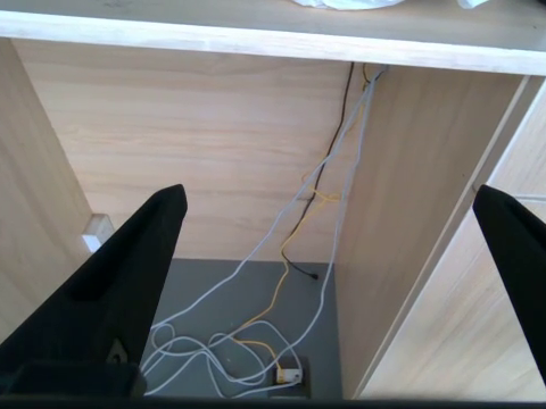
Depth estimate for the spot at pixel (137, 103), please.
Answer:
Looks like 36.2 inches.
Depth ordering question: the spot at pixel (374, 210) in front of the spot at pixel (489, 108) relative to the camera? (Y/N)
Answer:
N
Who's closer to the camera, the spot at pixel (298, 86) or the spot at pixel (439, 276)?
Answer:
The spot at pixel (439, 276), I think.
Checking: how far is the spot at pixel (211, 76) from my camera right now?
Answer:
Looks like 33.7 inches.
